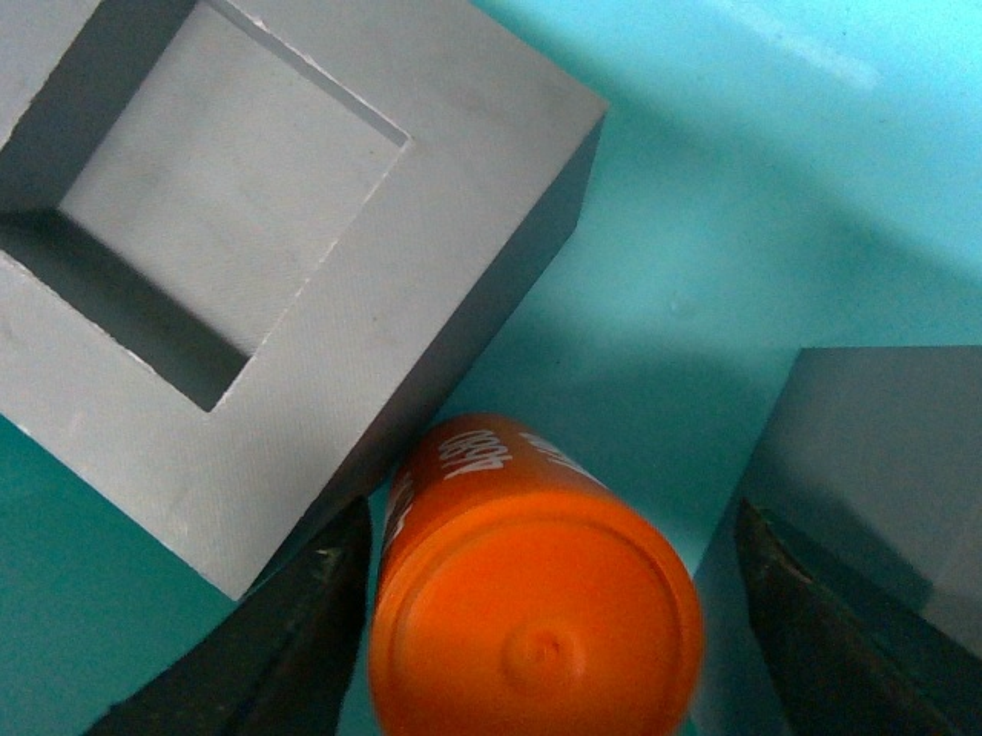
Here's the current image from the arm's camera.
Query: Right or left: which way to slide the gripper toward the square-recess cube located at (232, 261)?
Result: Left, judging by the image.
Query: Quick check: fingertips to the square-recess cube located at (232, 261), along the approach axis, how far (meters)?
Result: About 0.019 m along the axis.
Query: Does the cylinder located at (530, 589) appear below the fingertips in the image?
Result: Yes.
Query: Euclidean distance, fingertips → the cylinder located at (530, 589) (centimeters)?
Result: approx 2.8 cm
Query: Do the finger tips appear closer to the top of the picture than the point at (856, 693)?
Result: Yes.
